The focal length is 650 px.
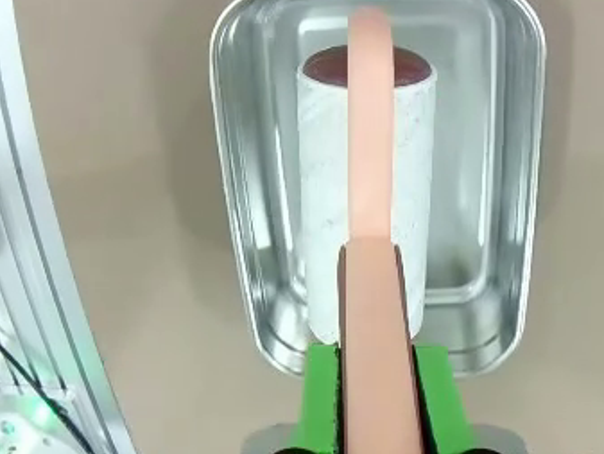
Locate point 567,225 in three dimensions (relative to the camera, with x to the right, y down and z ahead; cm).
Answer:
(13.6, -0.1, 31.6)

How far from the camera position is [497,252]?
31.3 cm

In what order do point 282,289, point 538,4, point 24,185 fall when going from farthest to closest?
point 24,185 → point 282,289 → point 538,4

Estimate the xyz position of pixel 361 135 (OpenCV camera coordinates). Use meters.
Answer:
(0.015, -0.024, 0.167)

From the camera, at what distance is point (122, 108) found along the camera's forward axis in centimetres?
31.7

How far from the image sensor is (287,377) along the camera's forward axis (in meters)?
0.39

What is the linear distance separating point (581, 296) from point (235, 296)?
19.3 cm

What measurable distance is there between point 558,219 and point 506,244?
0.05m

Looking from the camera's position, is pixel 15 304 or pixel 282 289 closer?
pixel 282 289

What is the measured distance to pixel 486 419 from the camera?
15.13 inches

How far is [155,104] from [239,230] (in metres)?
0.09

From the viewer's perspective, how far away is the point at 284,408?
0.40m

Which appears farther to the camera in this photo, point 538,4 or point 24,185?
point 24,185

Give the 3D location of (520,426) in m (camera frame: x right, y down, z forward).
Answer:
(0.137, 0.128, 0.384)

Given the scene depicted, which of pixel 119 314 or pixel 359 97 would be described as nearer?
pixel 359 97

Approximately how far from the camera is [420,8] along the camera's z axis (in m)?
0.28

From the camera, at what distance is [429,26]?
27.8 cm

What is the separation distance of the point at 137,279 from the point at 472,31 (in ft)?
0.74

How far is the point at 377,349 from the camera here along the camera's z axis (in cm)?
13.5

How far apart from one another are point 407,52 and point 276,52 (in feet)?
0.34

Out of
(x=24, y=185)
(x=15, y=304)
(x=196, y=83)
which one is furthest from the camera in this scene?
(x=15, y=304)

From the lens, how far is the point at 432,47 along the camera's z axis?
0.928 ft

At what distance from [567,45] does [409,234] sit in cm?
14.4
